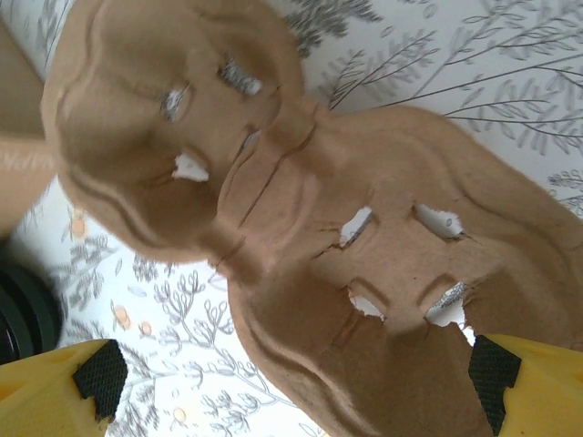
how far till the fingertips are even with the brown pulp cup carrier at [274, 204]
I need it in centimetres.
Something like 4.6 cm.

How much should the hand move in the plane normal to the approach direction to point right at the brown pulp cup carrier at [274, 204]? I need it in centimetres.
Shift 0.8 cm left and 2.3 cm up.

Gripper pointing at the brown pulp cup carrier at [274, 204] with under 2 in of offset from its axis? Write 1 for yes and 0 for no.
1

